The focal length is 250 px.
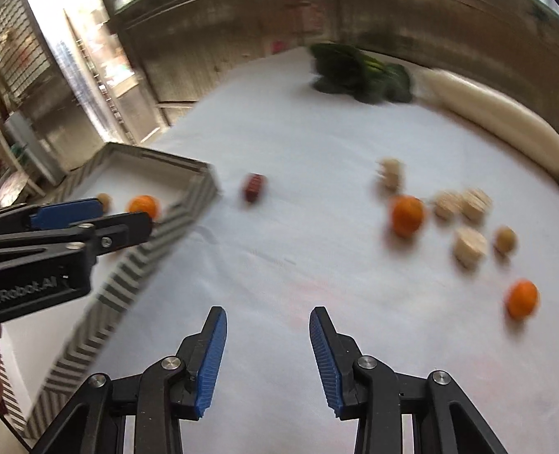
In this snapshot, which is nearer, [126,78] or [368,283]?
[368,283]

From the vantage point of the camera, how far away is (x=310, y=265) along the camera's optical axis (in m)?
0.186

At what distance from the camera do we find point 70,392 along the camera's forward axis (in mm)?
127

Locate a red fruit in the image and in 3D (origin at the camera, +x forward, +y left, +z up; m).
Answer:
(254,187), at (0.223, 0.021, 0.035)

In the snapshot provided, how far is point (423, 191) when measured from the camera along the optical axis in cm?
21.4

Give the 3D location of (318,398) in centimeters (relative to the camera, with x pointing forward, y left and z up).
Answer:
(13.0, -2.6, -10.5)

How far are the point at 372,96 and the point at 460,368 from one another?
1.120 feet

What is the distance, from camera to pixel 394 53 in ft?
1.399

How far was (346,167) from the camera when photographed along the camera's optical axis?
0.795ft

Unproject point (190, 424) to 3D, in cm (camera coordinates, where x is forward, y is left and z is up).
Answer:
(12.4, 5.8, -13.0)

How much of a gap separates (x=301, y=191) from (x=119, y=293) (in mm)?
178

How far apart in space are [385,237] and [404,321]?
0.069 metres

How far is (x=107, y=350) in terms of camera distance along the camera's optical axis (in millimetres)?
158

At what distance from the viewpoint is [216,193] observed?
0.233 m

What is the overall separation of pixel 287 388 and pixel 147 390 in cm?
10.7

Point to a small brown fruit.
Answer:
(504, 240)

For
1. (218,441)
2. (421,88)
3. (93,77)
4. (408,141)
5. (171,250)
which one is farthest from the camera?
(93,77)

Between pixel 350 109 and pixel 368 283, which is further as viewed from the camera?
pixel 350 109

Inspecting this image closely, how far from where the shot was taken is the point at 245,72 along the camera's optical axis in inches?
17.92
